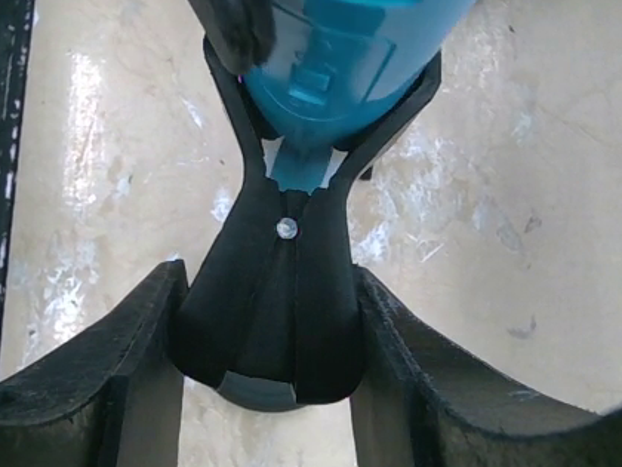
From the viewpoint of this photo, the spot at (591, 283) is 43.2 cm away.
The camera's distance to the spot at (5, 177) is greater than its distance to the spot at (110, 356) by 32.8 cm.
Of the spot at (233, 301) and the spot at (489, 76), the shallower in depth is the spot at (233, 301).
The image puts the spot at (80, 199) at a depth of 42.1 cm.
A straight line from the spot at (591, 283) to the spot at (80, 199) would be 34.1 cm long.
